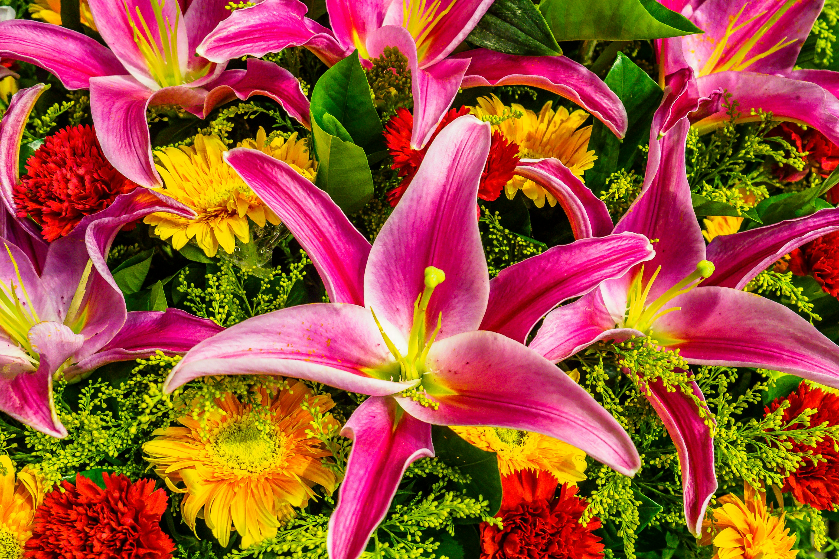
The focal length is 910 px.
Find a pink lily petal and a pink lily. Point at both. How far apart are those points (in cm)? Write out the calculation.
Pink lily petal: at (296, 349), depth ≈ 34.5 cm
Pink lily: at (419, 328), depth ≈ 37.7 cm
Gap across the image ≈ 4.8 cm
Depth gap = 37.7 − 34.5 = 3.2 cm
Straight-line distance = √(gap across the image² + depth gap²) = √(4.8² + 3.2²) = 5.8 cm
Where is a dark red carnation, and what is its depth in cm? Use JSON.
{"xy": [540, 546], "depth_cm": 39.0}
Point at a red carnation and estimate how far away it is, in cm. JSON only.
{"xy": [100, 539], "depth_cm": 37.5}
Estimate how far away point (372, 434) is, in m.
0.354
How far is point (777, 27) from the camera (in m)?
0.475
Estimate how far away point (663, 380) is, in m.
0.384
